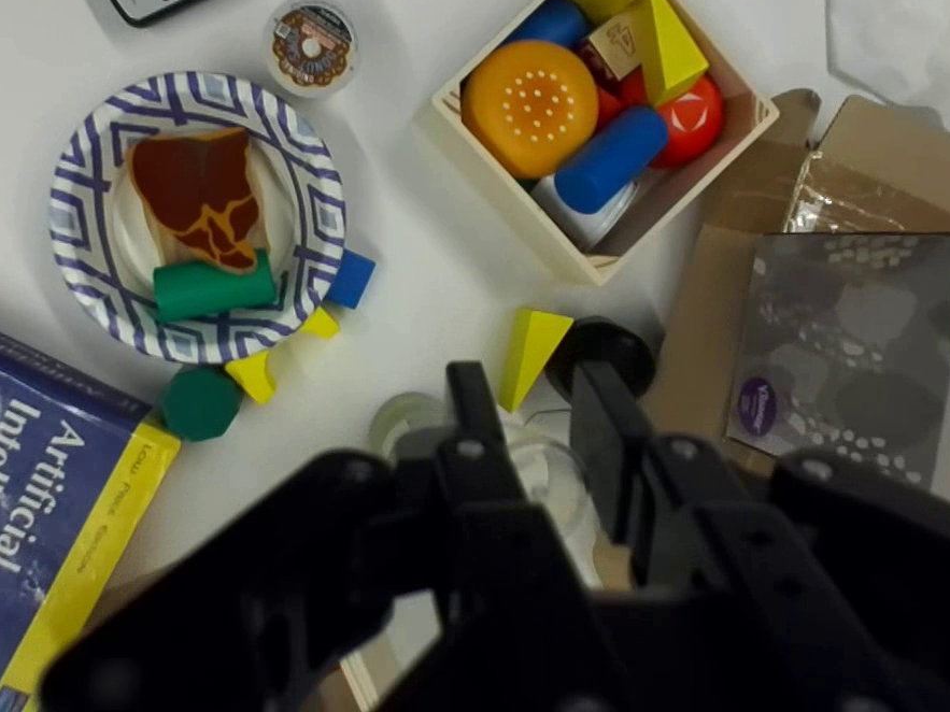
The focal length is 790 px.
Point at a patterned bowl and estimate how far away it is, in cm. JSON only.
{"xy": [184, 102], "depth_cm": 41.1}
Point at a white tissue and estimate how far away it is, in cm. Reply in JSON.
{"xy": [944, 3], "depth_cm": 48.2}
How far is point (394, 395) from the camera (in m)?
0.471
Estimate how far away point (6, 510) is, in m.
0.396
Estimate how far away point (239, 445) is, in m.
0.463
